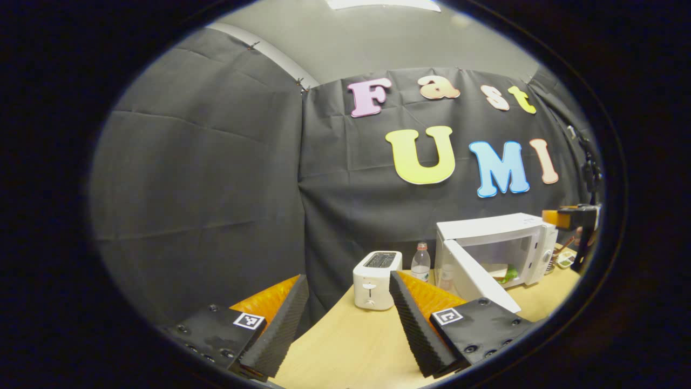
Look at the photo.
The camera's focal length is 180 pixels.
The distance of the spot at pixel (243, 229) from the bottle near (420, 262) is about 0.663 m.
The depth of the bottle near (420, 262) minus the depth of the toaster near (377, 280) comes out to 0.066 m.
The spot at pixel (357, 99) is at a depth of 0.963 m.
The z-distance from the camera to the spot at pixel (243, 229) is 0.585 m.
The camera's distance to the spot at pixel (330, 129) comes out to 0.963 m.
The 3D distance between the spot at pixel (330, 129) and the toaster near (377, 280) comes to 0.917 m.
In the real scene, the spot at pixel (357, 99) and the spot at pixel (277, 176) are separated by 0.753 m, point to point.
Between the spot at pixel (423, 168) and the spot at pixel (385, 205), the distance is 0.276 m.
